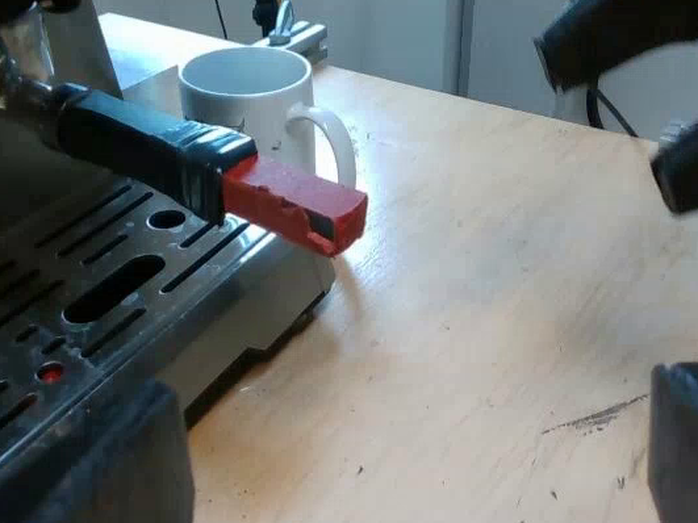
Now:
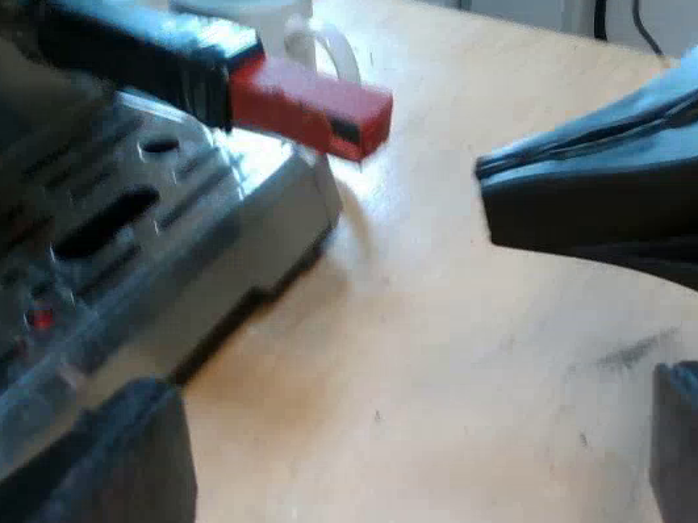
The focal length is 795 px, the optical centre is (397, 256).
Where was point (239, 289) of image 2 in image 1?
[235, 351]
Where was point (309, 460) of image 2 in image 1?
[294, 512]
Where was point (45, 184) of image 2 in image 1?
[57, 251]
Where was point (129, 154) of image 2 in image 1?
[137, 225]
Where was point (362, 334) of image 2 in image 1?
[349, 394]
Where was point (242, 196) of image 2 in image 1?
[240, 265]
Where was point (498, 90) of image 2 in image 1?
[486, 167]
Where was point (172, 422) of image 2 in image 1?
on the gripper
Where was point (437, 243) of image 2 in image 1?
[423, 310]
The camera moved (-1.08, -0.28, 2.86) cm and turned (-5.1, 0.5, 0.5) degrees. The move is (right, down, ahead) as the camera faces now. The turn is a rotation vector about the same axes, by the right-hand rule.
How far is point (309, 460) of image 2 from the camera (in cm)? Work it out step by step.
In image 1: (294, 512)
Lens distortion: small
Corrected for the turn = (294, 512) rotated by (5.1, -0.5, -0.5) degrees = (291, 437)
Shift in y = 437 - 460 = -23 px
Pixels from centre = 437 - 256 = 181 px
Depth = (focal length * move down - pixels from centre * move ahead) / shift = (795 * (-0.28) - 181 * 2.86) / (-23) = (-222.6 - 517.66) / (-23) = -740.26 / (-23) = 32.2 cm
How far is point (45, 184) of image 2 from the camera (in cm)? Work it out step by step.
In image 1: (57, 251)
Lens distortion: small
Corrected for the turn = (57, 251) rotated by (5.1, -0.5, -0.5) degrees = (47, 183)
Shift in x = 47 - 45 = 2 px, too small to triangulate
Depth: about 36.8 cm
